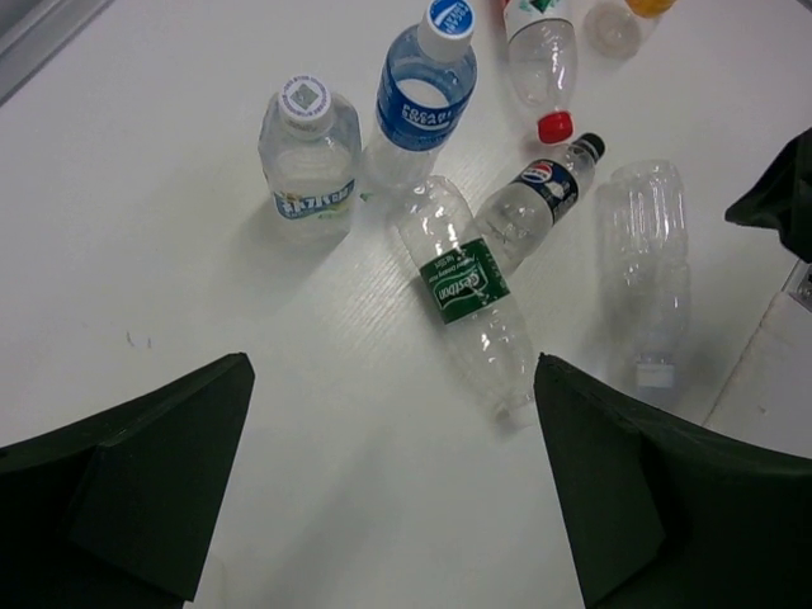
Suppose a lens blur is added that grows stronger with distance from the camera. Which of the bottle near column 517, row 216 or the blue-and-white cap near column 447, row 26 would be more blurred?

the bottle

Would it be incorrect to say the bottle near column 517, row 216 sits farther from the lens than the blue-and-white cap near column 447, row 26?

no

